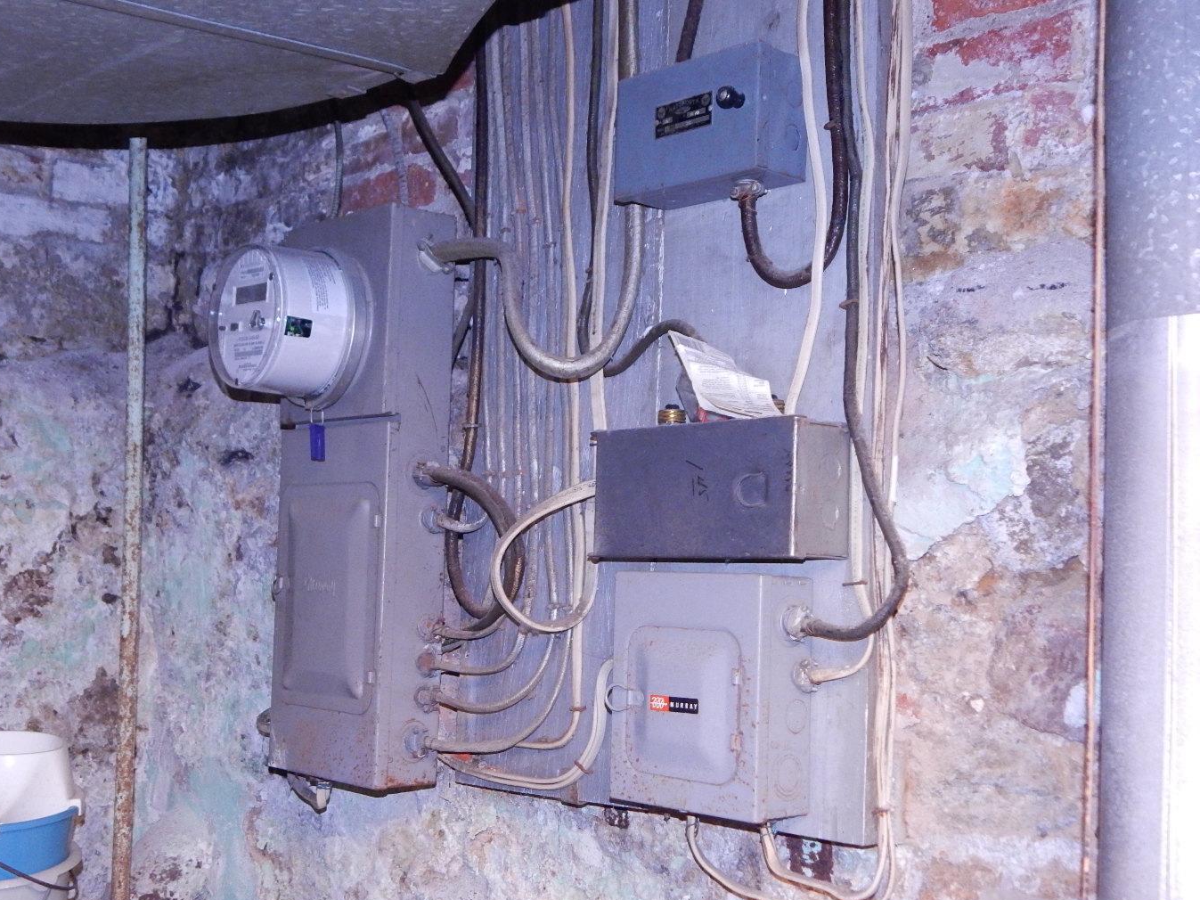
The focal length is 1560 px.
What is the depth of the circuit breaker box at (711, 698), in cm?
150.0
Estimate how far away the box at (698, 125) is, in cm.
153.0
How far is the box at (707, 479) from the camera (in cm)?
152.5
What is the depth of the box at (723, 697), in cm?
150.0
